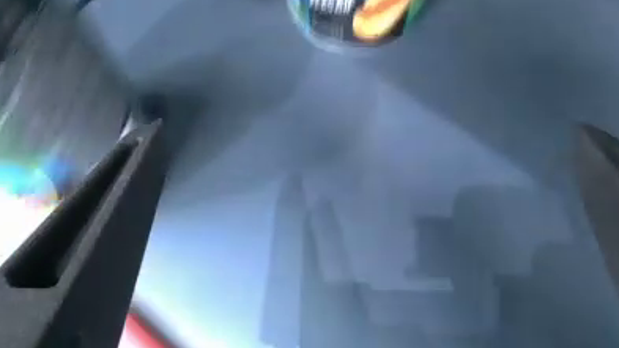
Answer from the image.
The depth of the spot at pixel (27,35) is 0.126 metres.
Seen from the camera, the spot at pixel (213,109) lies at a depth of 0.230 metres.
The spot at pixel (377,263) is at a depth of 0.200 metres.
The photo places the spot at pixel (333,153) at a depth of 0.219 metres.
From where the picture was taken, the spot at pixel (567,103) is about 0.226 metres away.
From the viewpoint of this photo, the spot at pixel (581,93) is 0.227 metres away.
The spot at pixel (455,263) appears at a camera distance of 0.199 metres.
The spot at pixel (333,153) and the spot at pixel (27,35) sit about 0.124 metres from each other.
